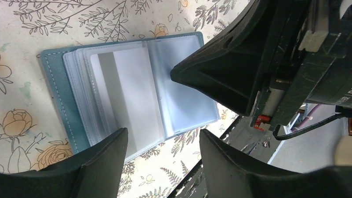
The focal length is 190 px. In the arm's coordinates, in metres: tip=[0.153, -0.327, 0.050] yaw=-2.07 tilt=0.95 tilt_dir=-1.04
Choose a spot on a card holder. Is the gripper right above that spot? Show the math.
Card holder: pixel (59, 101)
Going straight down, the gripper lands at: (144, 125)
Gap right in the image ≈ -0.068 m
Gap up in the image ≈ 0.024 m
Image right, in the arm's axes = (cos(yaw), sin(yaw)) = (cos(-2.07), sin(-2.07)) = (-0.479, -0.878)
Image up, in the arm's axes = (-sin(yaw), cos(yaw)) = (0.878, -0.479)
Move = gap right × image right + gap up × image up = -0.068 × (-0.479, -0.878) + 0.024 × (0.878, -0.479) = (0.054, 0.048) m
New position = tip + move = (0.153, -0.327) + (0.054, 0.048) = (0.207, -0.279) m
Length of the move = √(0.054² + 0.048²) = 0.072 m
Lined up (within 0.02 m)? 0.072 ≥ 0.02, so no
